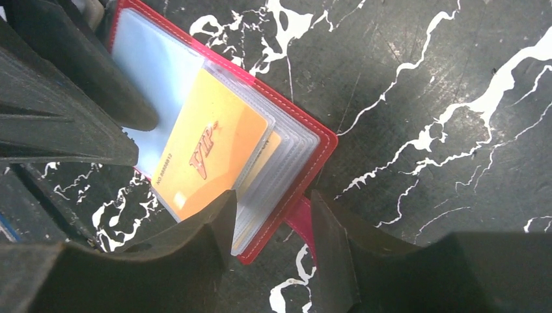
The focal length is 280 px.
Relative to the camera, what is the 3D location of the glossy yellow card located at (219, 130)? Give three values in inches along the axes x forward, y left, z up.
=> (6.0, 1.2, 0.6)
